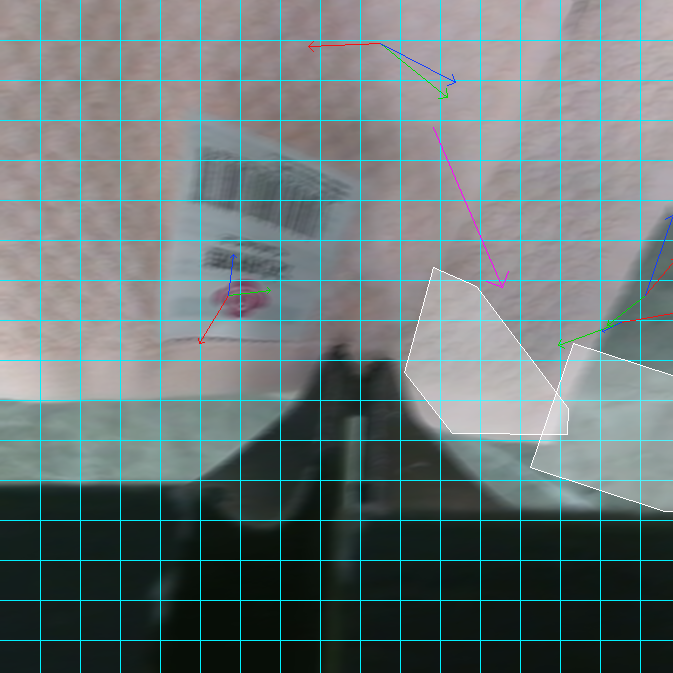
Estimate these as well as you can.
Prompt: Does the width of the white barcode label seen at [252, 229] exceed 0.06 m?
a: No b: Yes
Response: a: No

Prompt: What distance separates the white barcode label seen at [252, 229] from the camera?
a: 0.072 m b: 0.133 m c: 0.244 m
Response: b: 0.133 m

